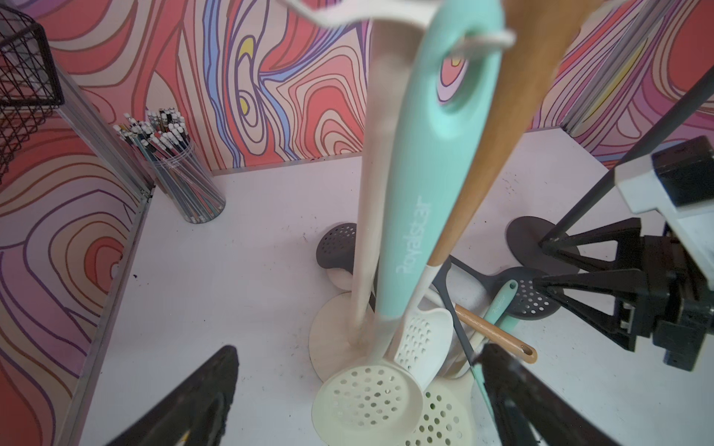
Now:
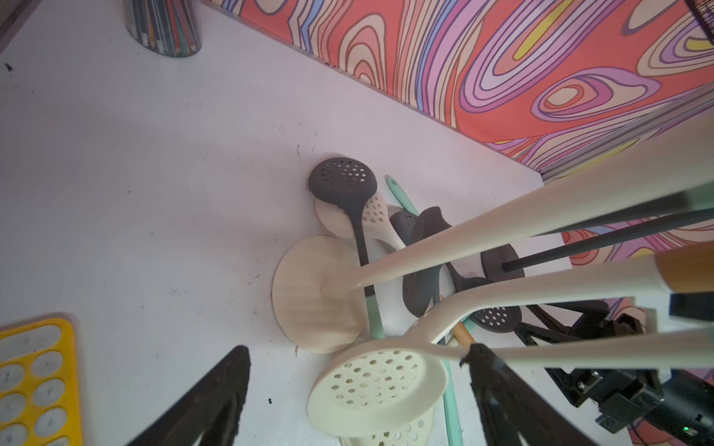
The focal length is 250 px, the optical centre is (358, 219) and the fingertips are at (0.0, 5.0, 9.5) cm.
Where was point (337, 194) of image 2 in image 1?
[335, 259]
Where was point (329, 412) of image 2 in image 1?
[347, 438]
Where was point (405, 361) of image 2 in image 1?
[381, 376]
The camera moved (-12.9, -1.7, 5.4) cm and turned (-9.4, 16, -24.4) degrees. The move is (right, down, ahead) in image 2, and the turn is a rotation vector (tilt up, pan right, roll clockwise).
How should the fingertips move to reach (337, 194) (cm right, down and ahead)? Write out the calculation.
Same point in image 1: (335, 259)
Lens distortion: small
Without the rotation = (335, 259) rotated by (9.4, -16, 24.4) degrees = (256, 191)
Parallax in x = 256 - 337 = -81 px
Pixels from centre = 256 - 358 = -102 px
Depth = (focal length * move right - pixels from centre * move ahead) / parallax = (250 * (-12.9) - (-102) * 5.4) / (-81) = (-3225 - (-550.8)) / (-81) = -2674.2 / (-81) = 33.0 cm
Right of the camera ≈ -2.7 cm
Down from the camera ≈ -3.0 cm
From the fingertips = (right, down, depth) - fingertips = (-2.7, -3.0, 33.0) - (0.0, 5.0, 9.5) = (-2.7, -8.0, 23.5) cm
Between the fingers? no
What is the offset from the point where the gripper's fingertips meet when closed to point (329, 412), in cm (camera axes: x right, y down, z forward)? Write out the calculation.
Same point in image 1: (347, 438)
Lens distortion: small
Without the rotation = (347, 438) rotated by (9.4, -16, 24.4) degrees = (200, 355)
Parallax in x = 200 - 329 = -129 px
Pixels from centre = 200 - 358 = -158 px
Depth = (focal length * move right - pixels from centre * move ahead) / parallax = (250 * (-12.9) - (-158) * 5.4) / (-129) = (-3225 - (-853.2)) / (-129) = -2371.8 / (-129) = 18.4 cm
Right of the camera ≈ -2.1 cm
Down from the camera ≈ 13.4 cm
From the fingertips = (right, down, depth) - fingertips = (-2.1, 13.4, 18.4) - (0.0, 5.0, 9.5) = (-2.1, 8.4, 8.9) cm
Between the fingers? no
